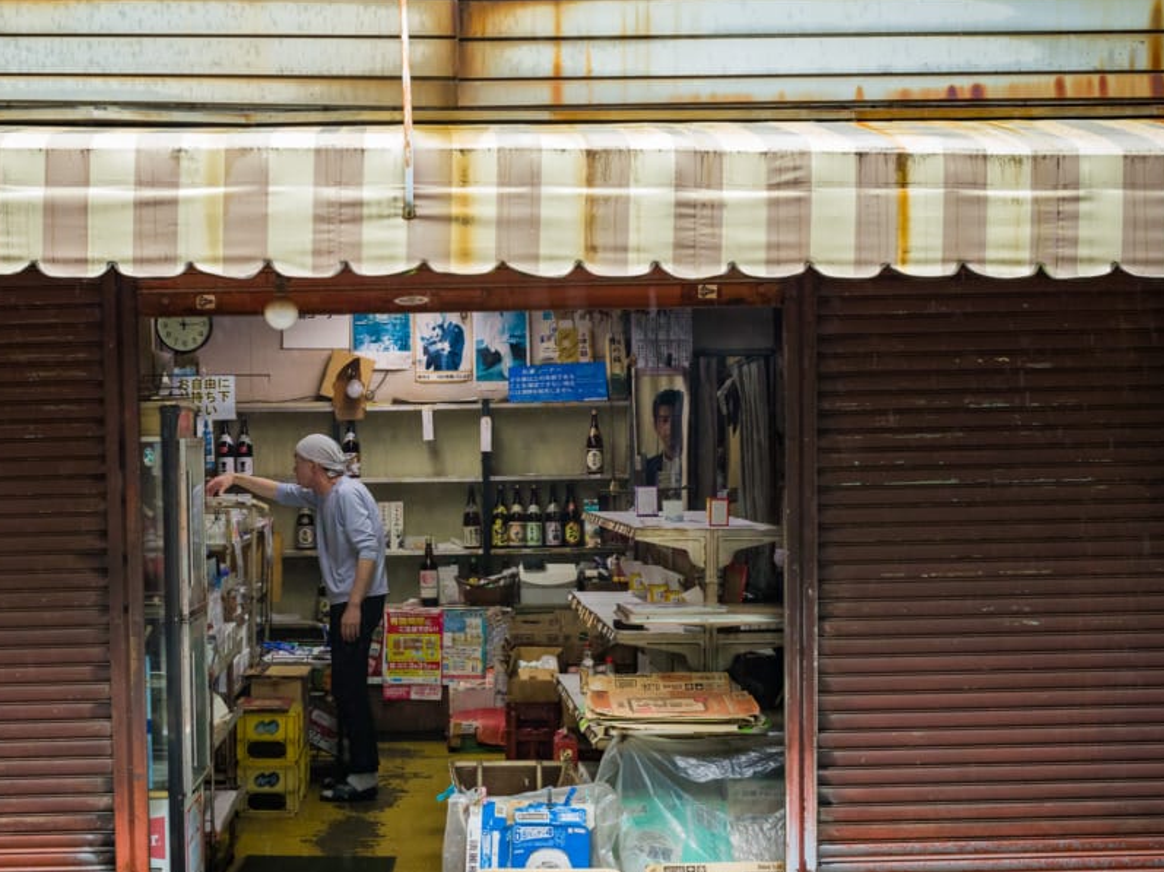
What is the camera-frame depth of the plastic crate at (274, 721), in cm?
773.0
